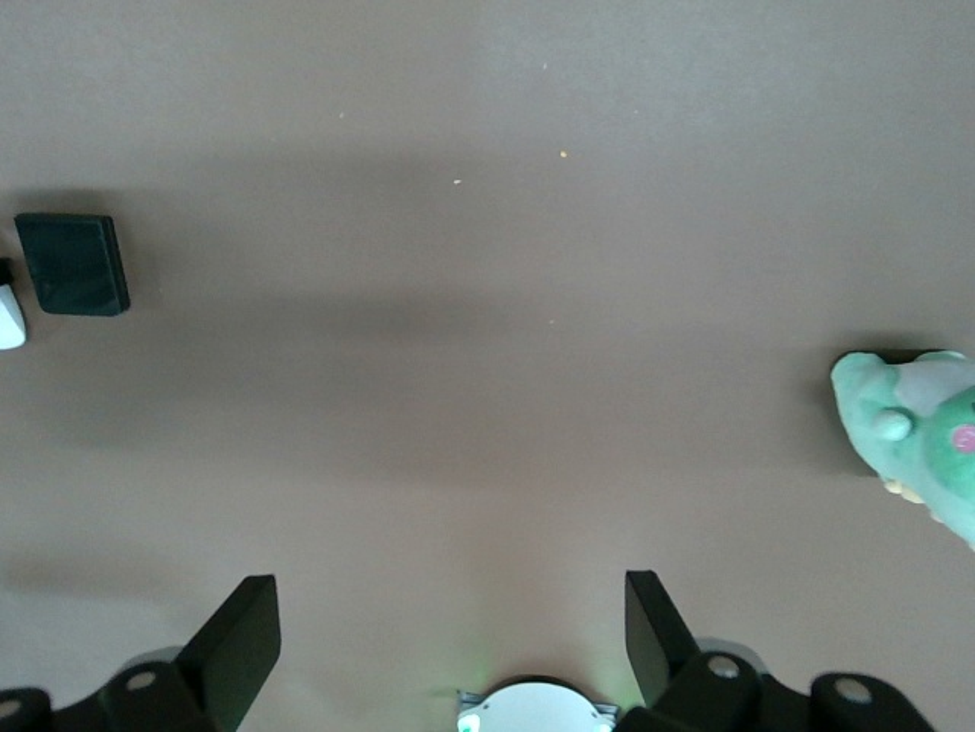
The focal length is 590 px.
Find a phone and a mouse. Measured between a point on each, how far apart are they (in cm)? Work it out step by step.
Phone: at (70, 263), depth ≈ 48.2 cm
Mouse: at (6, 317), depth ≈ 50.3 cm
Gap across the image ≈ 8.3 cm
Depth gap = 50.3 - 48.2 = 2.1 cm
Total distance = √(gap across the image² + depth gap²) = √(8.3² + 2.1²) = 8.6 cm
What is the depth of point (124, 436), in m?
0.570
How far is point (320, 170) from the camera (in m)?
0.457
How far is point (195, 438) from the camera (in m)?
0.565
